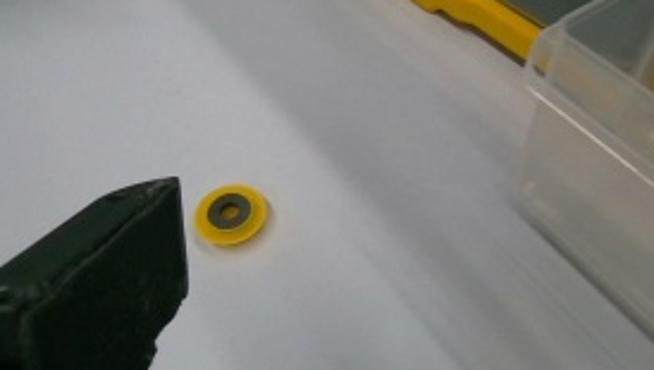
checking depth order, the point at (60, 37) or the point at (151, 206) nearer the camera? the point at (151, 206)
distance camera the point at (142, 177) 24.5 centimetres
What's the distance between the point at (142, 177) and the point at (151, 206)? 17.4 centimetres
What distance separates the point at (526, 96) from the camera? 25.9 centimetres
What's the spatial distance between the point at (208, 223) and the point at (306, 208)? 4.1 centimetres
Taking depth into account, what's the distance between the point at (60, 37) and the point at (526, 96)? 26.5 centimetres
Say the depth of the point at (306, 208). 22.8 centimetres
